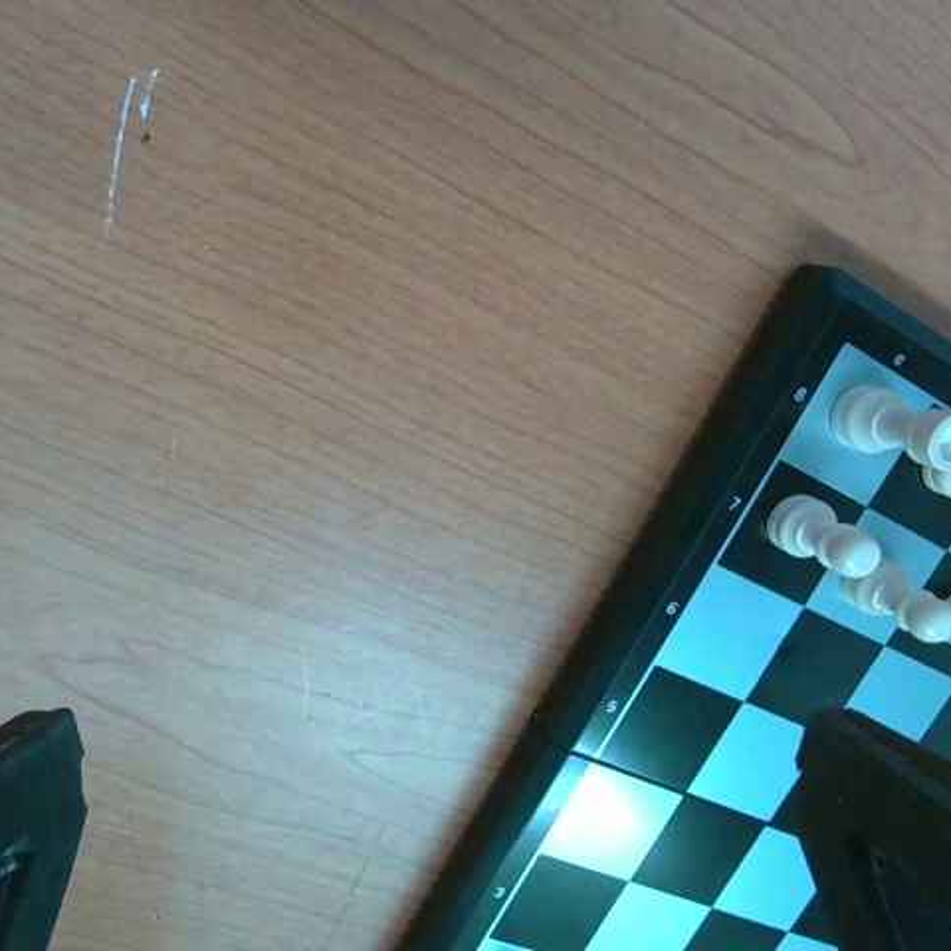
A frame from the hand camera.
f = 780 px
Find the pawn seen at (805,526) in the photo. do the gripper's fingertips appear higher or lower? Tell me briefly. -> The gripper's fingertips are lower in the photo.
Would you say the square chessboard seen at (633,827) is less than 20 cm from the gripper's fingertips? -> yes
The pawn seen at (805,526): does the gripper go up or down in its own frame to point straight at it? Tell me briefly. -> You'd move down.
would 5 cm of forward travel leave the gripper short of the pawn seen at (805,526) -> yes
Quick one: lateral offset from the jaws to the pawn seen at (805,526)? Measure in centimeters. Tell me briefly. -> Should be 9.2 cm to the right.
